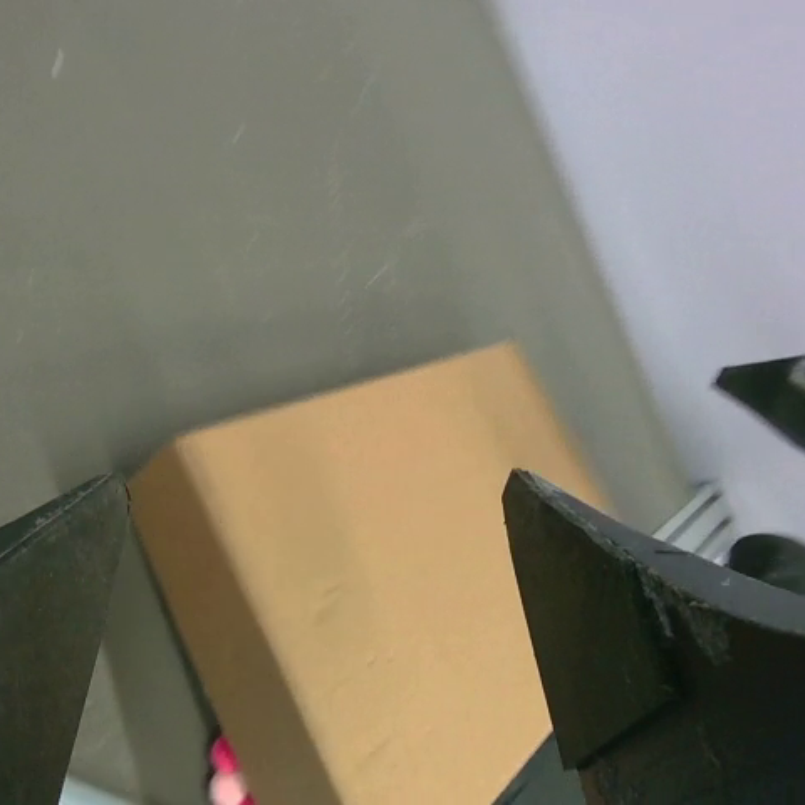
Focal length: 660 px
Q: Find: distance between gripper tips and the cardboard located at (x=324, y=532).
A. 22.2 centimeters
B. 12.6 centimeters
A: B.
